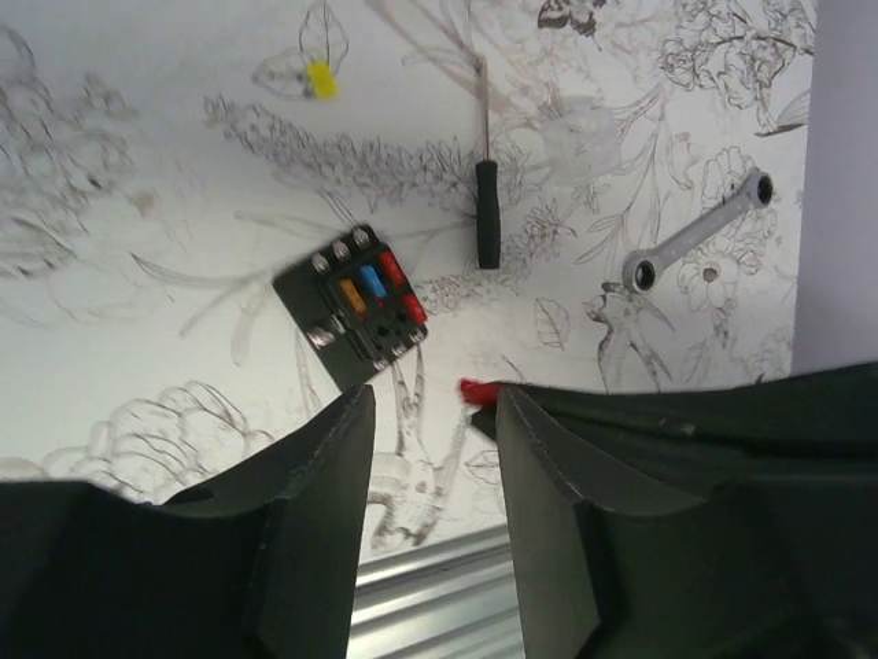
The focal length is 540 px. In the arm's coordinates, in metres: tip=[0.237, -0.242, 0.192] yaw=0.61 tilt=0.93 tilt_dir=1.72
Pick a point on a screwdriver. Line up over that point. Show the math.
Screwdriver: pixel (486, 170)
Going straight down, the gripper lands at: (260, 341)
Gap right in the image ≈ 0.148 m
Gap up in the image ≈ 0.111 m
Image right, in the arm's axes = (cos(yaw), sin(yaw)) = (cos(0.61), sin(0.61)) = (0.820, 0.573)
Image up, in the arm's axes = (-sin(yaw), cos(yaw)) = (-0.573, 0.820)
Move = gap right * image right + gap up * image up = 0.148 * (0.820, 0.573) + 0.111 * (-0.573, 0.820) = (0.058, 0.176) m
Goal = tip + move = (0.237, -0.242) + (0.058, 0.176) = (0.295, -0.066) m
Distance to move = sqrt(0.058^2 + 0.176^2) = 0.185 m
Lined up already (within 0.02 m)? 0.185 >= 0.02, so no
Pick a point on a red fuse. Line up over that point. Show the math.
Red fuse: pixel (409, 301)
Going straight down, the gripper lands at: (260, 341)
Gap right in the image ≈ 0.082 m
Gap up in the image ≈ 0.023 m
Image right, in the arm's axes = (cos(yaw), sin(yaw)) = (cos(0.61), sin(0.61)) = (0.820, 0.573)
Image up, in the arm's axes = (-sin(yaw), cos(yaw)) = (-0.573, 0.820)
Move = gap right * image right + gap up * image up = 0.082 * (0.820, 0.573) + 0.023 * (-0.573, 0.820) = (0.054, 0.066) m
Goal = tip + move = (0.237, -0.242) + (0.054, 0.066) = (0.291, -0.176) m
Distance to move = sqrt(0.054^2 + 0.066^2) = 0.085 m
Lined up already (within 0.02 m)? 0.085 >= 0.02, so no
